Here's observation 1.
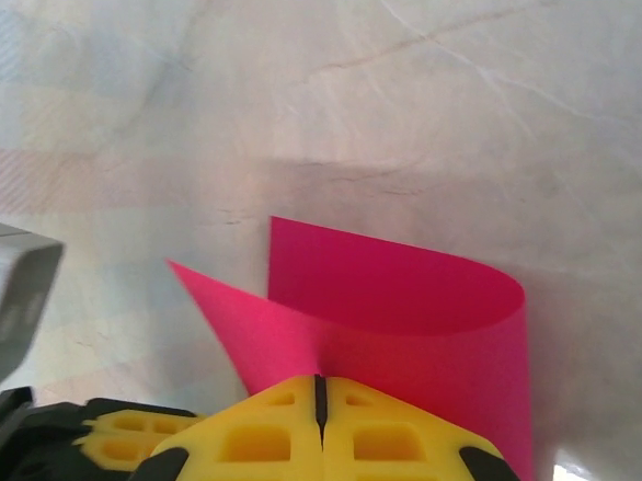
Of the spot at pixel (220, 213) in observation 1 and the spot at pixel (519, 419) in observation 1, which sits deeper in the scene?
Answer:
Seen from the camera, of the spot at pixel (220, 213) in observation 1 and the spot at pixel (519, 419) in observation 1 the further one is the spot at pixel (220, 213) in observation 1.
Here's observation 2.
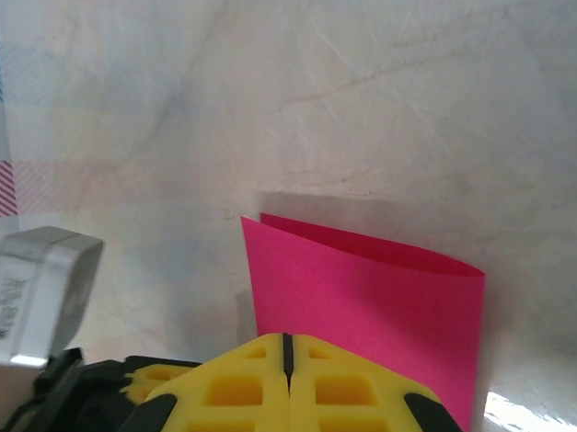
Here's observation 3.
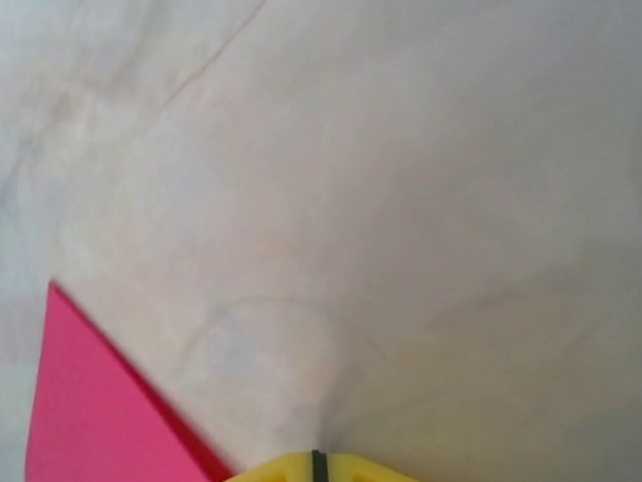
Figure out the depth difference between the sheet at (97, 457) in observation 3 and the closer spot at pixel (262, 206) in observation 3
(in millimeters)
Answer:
Compared with the spot at pixel (262, 206) in observation 3, the sheet at (97, 457) in observation 3 is farther from the lens by 54 mm.
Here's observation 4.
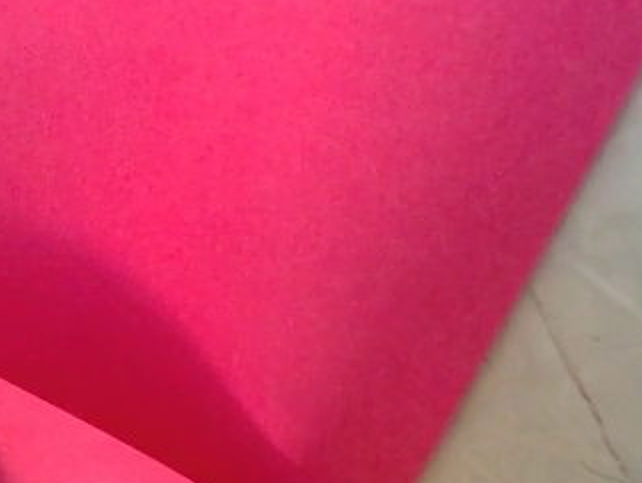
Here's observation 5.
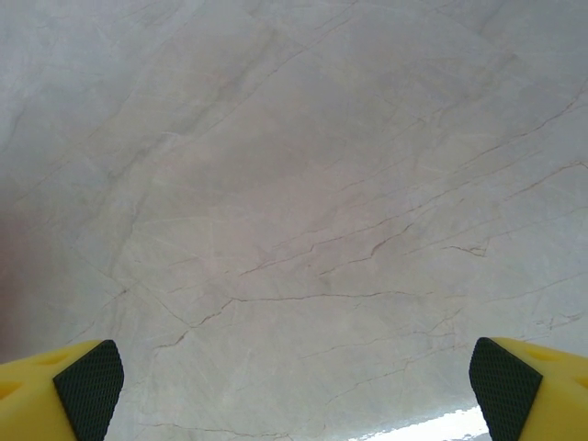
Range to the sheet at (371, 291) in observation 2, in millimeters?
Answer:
From the look of it, the sheet at (371, 291) in observation 2 is 124 mm from the camera.
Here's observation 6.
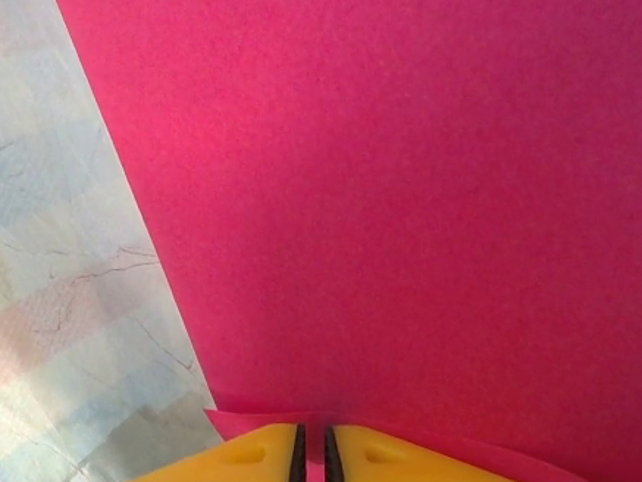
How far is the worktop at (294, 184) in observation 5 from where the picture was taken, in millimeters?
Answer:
The worktop at (294, 184) in observation 5 lies at roughly 220 mm from the camera.
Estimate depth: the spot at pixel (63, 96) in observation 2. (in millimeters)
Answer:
The spot at pixel (63, 96) in observation 2 has a depth from the camera of 322 mm.
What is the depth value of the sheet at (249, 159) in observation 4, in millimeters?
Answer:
The range from the camera to the sheet at (249, 159) in observation 4 is 83 mm.
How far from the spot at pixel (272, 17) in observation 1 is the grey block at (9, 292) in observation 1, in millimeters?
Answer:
The vector from the grey block at (9, 292) in observation 1 to the spot at pixel (272, 17) in observation 1 has a length of 109 mm.
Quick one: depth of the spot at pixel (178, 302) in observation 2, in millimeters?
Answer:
The distance from the camera to the spot at pixel (178, 302) in observation 2 comes out to 218 mm.
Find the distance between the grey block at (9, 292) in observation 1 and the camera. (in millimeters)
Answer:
From the lens, the grey block at (9, 292) in observation 1 is about 109 mm away.
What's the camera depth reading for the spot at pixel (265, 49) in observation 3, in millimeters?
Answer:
From the look of it, the spot at pixel (265, 49) in observation 3 is 82 mm from the camera.
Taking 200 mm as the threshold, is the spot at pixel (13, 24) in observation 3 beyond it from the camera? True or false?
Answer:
false
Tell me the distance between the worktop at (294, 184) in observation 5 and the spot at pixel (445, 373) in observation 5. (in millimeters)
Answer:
A string stretched from the worktop at (294, 184) in observation 5 to the spot at pixel (445, 373) in observation 5 would measure 134 mm.
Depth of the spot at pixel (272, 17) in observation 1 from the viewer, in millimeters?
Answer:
From the lens, the spot at pixel (272, 17) in observation 1 is about 134 mm away.
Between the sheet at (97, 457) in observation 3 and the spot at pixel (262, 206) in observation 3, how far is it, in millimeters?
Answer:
The estimated distance from the sheet at (97, 457) in observation 3 to the spot at pixel (262, 206) in observation 3 is 97 mm.
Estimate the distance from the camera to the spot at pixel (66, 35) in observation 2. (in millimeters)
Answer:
The spot at pixel (66, 35) in observation 2 has a depth from the camera of 295 mm.
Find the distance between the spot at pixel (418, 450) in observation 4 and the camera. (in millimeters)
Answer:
The spot at pixel (418, 450) in observation 4 appears at a camera distance of 83 mm.
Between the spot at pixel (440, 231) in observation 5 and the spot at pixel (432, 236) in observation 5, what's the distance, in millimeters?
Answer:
The Euclidean distance from the spot at pixel (440, 231) in observation 5 to the spot at pixel (432, 236) in observation 5 measures 5 mm.
